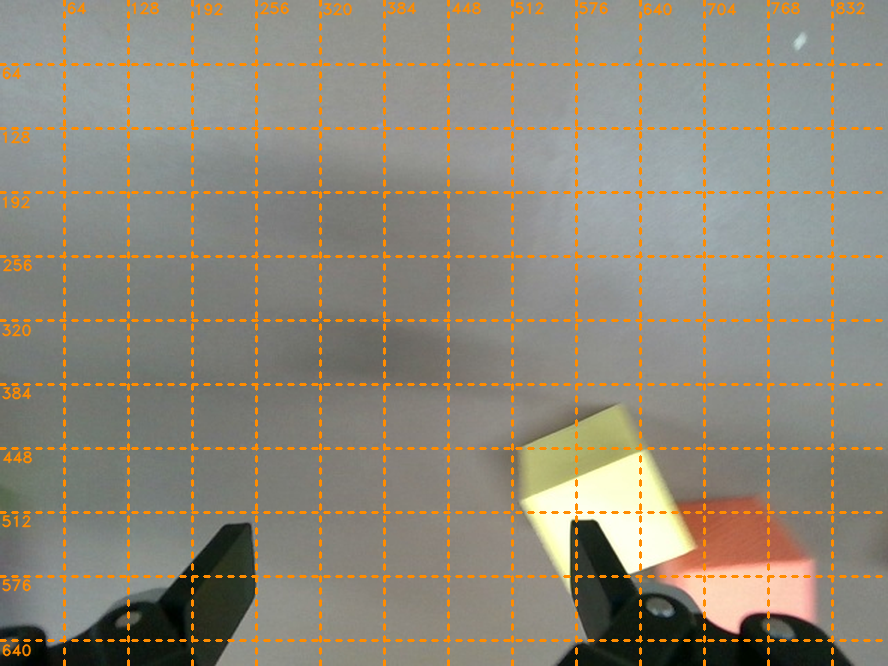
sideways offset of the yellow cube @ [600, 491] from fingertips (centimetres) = right by 9
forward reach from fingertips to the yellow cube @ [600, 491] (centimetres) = 10
